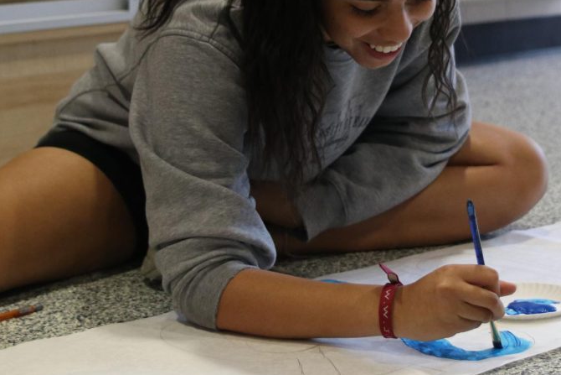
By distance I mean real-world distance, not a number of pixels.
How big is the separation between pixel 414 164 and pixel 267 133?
1.09ft

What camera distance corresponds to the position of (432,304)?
1006mm

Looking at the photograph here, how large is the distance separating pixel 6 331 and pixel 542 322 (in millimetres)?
575

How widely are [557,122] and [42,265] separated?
136 cm

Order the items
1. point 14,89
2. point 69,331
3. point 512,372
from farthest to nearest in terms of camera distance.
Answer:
point 14,89 → point 69,331 → point 512,372

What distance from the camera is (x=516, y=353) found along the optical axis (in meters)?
1.11

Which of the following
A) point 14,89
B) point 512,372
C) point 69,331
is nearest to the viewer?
point 512,372

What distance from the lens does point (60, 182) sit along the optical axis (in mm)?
1363

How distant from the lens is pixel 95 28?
2.19 meters

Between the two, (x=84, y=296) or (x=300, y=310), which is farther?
(x=84, y=296)

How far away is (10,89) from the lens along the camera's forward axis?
2.11 meters

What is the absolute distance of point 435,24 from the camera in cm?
131

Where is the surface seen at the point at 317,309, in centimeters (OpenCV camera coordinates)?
(4, 11, 110)

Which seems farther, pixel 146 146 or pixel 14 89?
pixel 14 89

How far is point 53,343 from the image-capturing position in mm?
1231

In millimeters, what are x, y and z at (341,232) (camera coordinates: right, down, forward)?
(79, 59, 1519)

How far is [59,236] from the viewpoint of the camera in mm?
1388

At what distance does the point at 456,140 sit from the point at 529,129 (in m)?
0.91

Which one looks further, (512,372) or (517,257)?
(517,257)

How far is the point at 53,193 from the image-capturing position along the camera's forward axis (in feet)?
4.45

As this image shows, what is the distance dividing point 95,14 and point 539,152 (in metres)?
0.98

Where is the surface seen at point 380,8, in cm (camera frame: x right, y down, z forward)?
(9, -17, 109)

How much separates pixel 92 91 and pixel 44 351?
1.18ft
